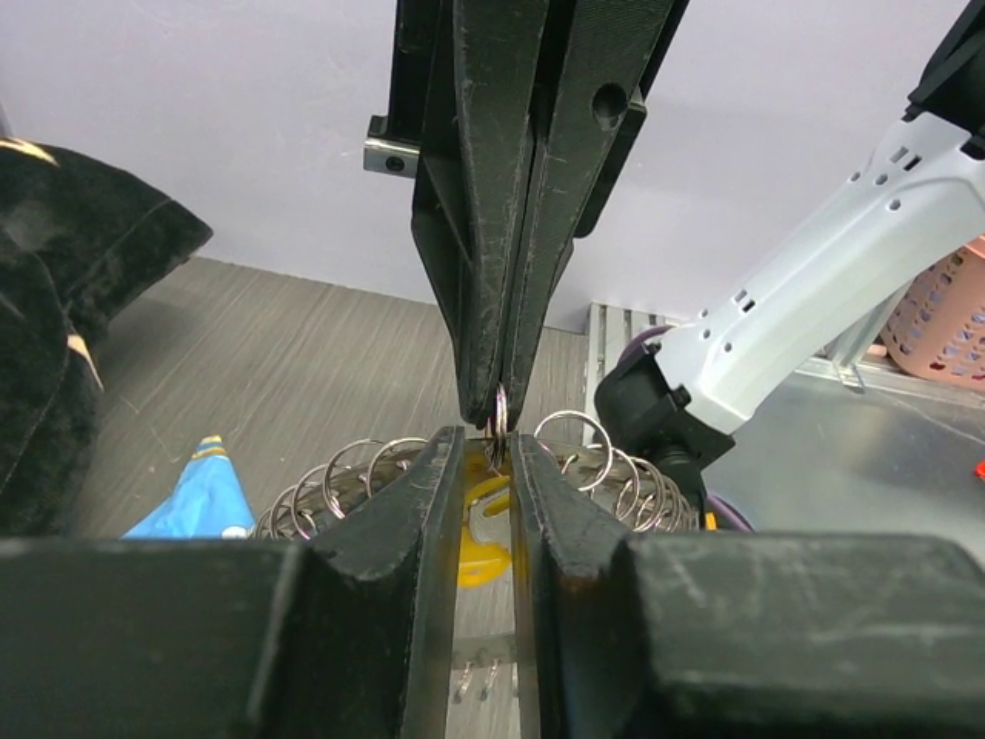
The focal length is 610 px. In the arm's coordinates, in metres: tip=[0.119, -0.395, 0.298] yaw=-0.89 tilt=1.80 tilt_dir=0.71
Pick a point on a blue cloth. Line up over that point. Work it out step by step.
Blue cloth: pixel (207, 507)
Spot straight below the gripper: (480, 465)
Gap right in the picture ≈ -0.177 m
Gap up in the picture ≈ 0.173 m, after correcting for the viewing angle (in raw pixels, the point is below the landing spot)
Picture right, in the arm's axes = (cos(yaw), sin(yaw)) = (cos(-0.89), sin(-0.89)) = (0.629, -0.777)
Picture up, in the arm's axes = (-sin(yaw), cos(yaw)) = (0.777, 0.629)
Move = gap right × picture right + gap up × picture up = -0.177 × (0.629, -0.777) + 0.173 × (0.777, 0.629) = (0.023, 0.246) m
Target = tip + move = (0.119, -0.395) + (0.023, 0.246) = (0.142, -0.149) m
Distance to move = √(0.023² + 0.246²) = 0.247 m
Lined up to begin with (within 0.02 m)? 0.247 ≥ 0.02, so no
